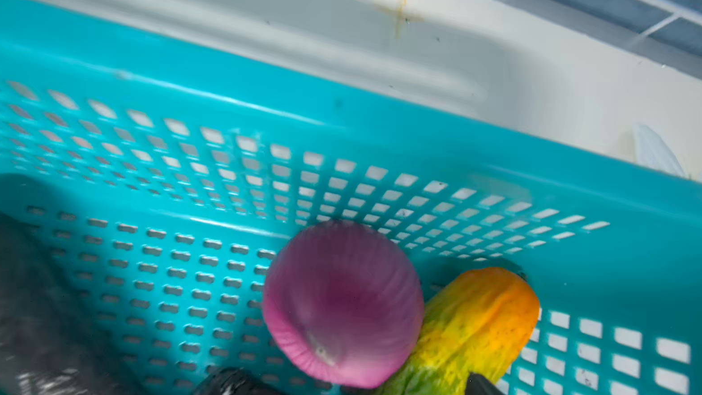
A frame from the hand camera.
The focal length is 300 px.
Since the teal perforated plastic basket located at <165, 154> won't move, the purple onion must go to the left in the image to meet it.
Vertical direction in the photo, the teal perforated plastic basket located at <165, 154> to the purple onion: down.
